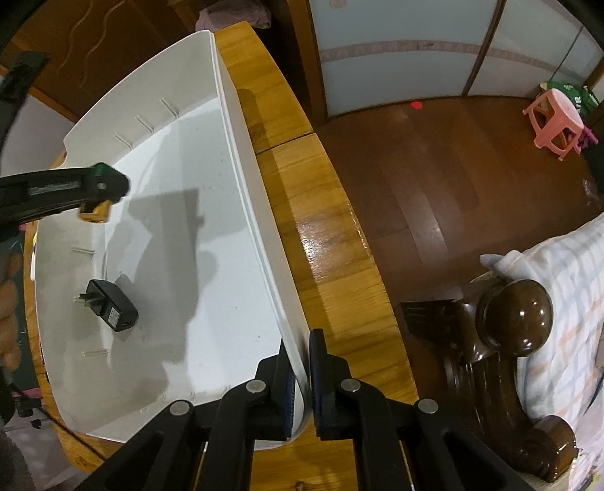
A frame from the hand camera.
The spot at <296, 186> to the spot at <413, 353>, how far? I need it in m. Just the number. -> 0.748
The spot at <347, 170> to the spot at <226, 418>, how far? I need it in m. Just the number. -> 0.938
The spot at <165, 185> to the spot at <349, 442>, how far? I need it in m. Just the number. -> 0.281
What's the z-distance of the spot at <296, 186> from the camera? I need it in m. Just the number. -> 0.192
